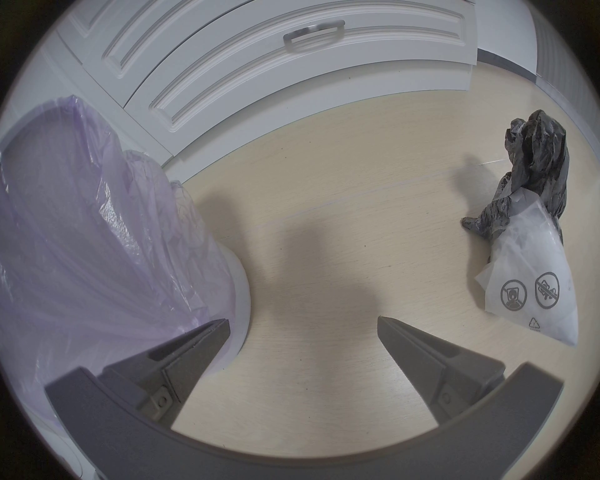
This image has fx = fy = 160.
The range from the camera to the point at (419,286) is 13 cm.
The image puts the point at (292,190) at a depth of 23 cm.
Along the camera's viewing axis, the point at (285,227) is 21 cm out.
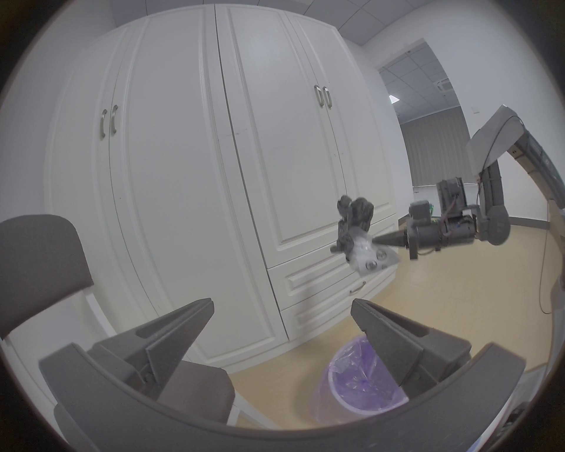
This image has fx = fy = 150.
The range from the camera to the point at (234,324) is 47 cm.
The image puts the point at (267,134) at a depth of 45 cm.
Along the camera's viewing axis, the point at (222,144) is 40 cm out.
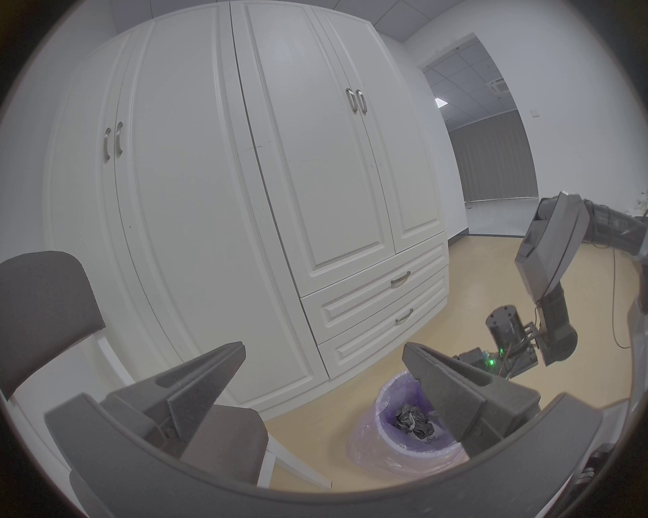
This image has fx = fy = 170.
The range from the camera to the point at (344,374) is 62 cm.
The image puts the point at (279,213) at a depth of 45 cm.
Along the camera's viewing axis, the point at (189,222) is 36 cm out.
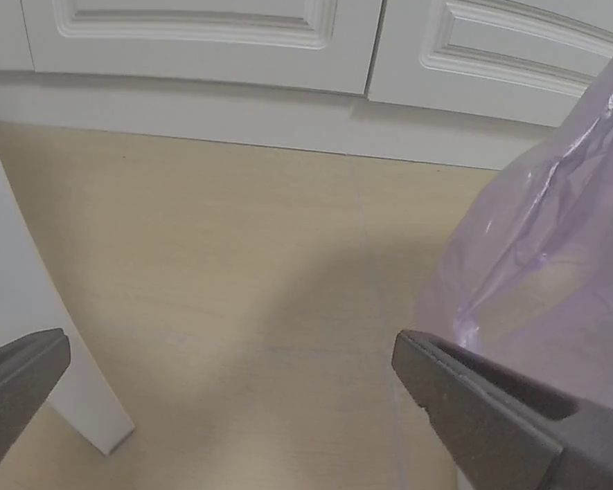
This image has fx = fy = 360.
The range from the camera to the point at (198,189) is 36 cm.
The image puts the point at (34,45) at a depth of 29 cm.
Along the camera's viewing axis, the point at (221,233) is 32 cm out.
